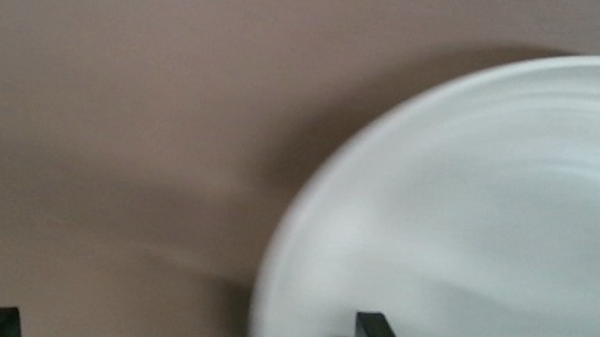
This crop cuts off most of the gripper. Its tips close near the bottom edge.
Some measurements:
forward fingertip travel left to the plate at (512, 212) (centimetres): 3.4
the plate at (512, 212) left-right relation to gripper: right
